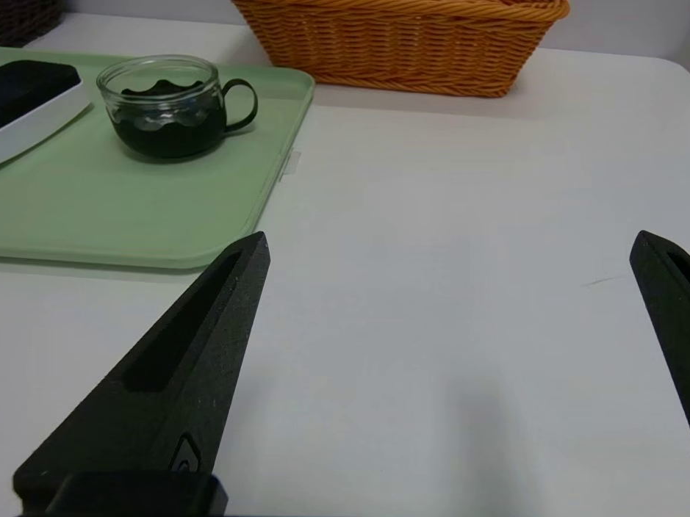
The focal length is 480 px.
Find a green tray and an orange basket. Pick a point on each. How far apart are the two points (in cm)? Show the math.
Green tray: at (78, 203), depth ≈ 29.6 cm
Orange basket: at (437, 46), depth ≈ 41.2 cm
Gap in the image plane ≈ 27.7 cm
Depth gap = 41.2 − 29.6 = 11.6 cm
Straight-line distance = √(gap in the image plane² + depth gap²) = √(27.7² + 11.6²) = 30.0 cm
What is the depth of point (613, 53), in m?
0.58
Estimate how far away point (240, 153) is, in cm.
35.0
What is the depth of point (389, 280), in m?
0.27
